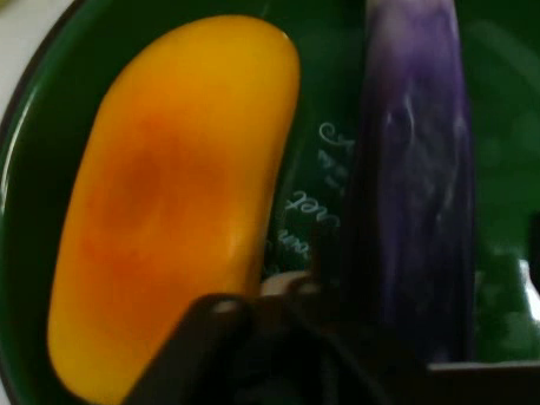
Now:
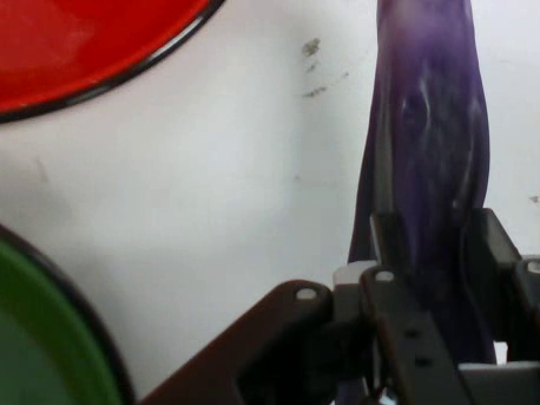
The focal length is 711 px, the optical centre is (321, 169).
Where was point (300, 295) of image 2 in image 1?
on the gripper
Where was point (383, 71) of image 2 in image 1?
moved
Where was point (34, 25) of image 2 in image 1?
out of view
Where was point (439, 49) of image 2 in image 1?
moved
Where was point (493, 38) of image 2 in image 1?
out of view
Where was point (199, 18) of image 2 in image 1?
out of view
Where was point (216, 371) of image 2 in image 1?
on the gripper
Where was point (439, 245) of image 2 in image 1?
moved
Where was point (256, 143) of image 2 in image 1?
out of view
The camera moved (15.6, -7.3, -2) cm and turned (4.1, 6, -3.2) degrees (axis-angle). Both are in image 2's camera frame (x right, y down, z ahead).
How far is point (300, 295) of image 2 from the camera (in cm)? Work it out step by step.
Match in image 1: it moves with the camera, so can't triangulate
Depth by eye ≈ 14.4 cm
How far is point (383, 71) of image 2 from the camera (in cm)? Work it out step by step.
Match in image 1: it moved, so can't triangulate
Depth by eye ≈ 19.6 cm
